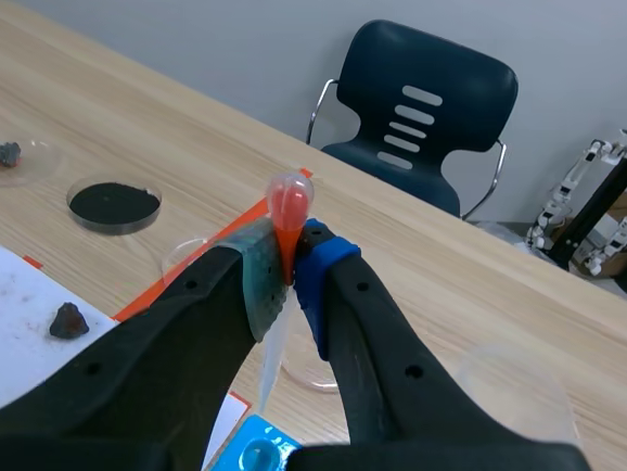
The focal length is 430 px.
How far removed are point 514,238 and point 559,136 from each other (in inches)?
17.15

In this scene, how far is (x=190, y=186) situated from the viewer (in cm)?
49.8

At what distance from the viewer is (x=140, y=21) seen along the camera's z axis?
1.205m

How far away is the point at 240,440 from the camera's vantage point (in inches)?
9.16

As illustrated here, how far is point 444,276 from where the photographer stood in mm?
487

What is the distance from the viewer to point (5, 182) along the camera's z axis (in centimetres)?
43.3

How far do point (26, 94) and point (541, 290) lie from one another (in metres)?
0.701

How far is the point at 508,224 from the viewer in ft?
6.048

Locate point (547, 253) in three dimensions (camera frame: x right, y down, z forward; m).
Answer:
(1.003, 0.077, 1.775)

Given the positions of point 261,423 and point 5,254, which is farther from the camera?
point 5,254

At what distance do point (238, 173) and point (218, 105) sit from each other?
177mm

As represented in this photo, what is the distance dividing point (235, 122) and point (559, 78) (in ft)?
4.097

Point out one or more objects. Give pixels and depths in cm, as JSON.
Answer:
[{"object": "orange-red bulb", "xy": [289, 202], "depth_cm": 10.5}]

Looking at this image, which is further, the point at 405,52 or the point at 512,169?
the point at 512,169

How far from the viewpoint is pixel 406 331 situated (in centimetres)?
7.4

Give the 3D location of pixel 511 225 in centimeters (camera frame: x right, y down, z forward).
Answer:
(88.1, -4.6, 184.9)

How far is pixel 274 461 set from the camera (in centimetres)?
22.9
